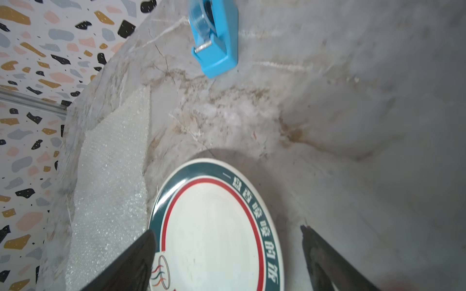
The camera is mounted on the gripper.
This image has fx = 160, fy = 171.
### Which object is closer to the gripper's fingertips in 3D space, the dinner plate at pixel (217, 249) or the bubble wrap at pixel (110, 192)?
dinner plate

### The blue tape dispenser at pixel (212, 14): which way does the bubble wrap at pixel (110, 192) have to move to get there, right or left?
right

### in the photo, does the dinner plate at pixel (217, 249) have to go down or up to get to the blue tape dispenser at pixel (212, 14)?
up

